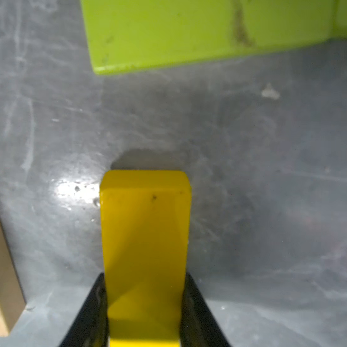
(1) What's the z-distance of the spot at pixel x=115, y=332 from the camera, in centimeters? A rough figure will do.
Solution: 8 centimeters
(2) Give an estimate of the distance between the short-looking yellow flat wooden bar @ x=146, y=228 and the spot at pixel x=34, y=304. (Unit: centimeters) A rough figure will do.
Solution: 8 centimeters
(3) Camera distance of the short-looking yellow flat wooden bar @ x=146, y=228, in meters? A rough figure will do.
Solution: 0.07 meters
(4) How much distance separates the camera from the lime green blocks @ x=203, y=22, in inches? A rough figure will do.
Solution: 2 inches
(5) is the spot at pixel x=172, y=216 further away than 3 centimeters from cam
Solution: yes
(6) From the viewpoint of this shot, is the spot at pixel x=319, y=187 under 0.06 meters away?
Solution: no
